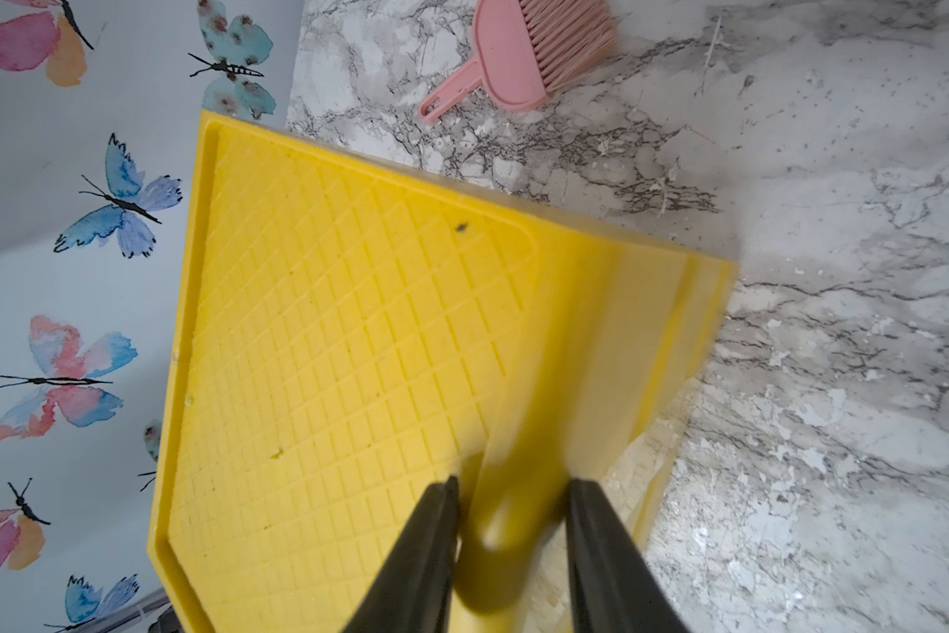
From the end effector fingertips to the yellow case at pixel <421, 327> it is four centimetres.
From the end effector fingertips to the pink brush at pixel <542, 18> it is thirty-four centimetres.
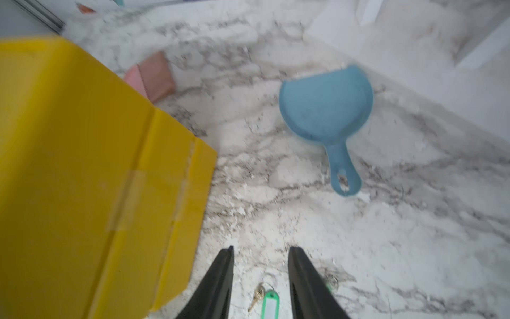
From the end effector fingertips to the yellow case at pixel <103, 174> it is thirteen centimetres.
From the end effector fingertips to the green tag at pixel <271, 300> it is twenty centimetres.
